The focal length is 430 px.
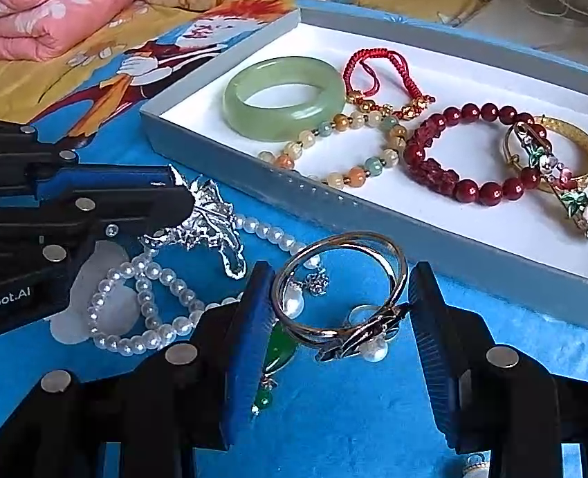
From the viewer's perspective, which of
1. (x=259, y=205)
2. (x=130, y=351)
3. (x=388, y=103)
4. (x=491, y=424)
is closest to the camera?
(x=491, y=424)

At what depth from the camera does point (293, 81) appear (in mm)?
281

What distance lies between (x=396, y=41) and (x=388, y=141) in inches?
4.17

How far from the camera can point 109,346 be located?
168 millimetres

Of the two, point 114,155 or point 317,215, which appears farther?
point 114,155

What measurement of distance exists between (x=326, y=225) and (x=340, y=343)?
0.092 metres

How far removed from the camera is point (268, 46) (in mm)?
301

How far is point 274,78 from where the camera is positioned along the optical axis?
0.279 m

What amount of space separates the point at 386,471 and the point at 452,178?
0.444 feet

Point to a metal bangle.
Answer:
(340,288)

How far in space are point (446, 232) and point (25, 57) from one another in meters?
1.103

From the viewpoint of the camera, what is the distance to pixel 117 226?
14.0 centimetres

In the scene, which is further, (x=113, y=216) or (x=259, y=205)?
(x=259, y=205)

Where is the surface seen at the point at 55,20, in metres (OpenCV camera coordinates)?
(-0.566, -0.466, 0.774)

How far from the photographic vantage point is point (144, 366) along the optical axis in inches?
3.18

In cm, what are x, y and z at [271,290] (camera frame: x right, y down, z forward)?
(-0.6, 1.4, 11.6)

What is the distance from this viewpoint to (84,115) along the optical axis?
304 mm

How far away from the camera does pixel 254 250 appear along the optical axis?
198 millimetres

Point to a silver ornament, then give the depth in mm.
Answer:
[209, 219], 179 mm
